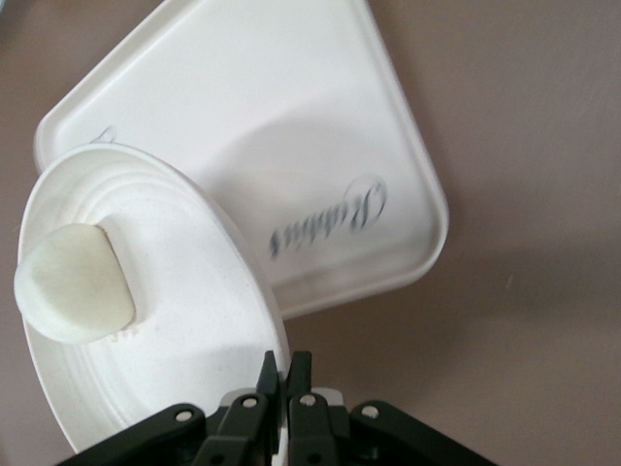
Q: How far away from the viewer does the small cream-white rounded bun sit?
A: approximately 7.7 inches
Q: Estimate the real-world distance between the point at (282, 394) and the point at (252, 332).
A: approximately 1.4 inches
Q: Do you have the round shallow cream-white plate in sight?
A: yep
Q: Depth difference? the point at (453, 401) vs. the point at (565, 305).
A: approximately 1.3 inches
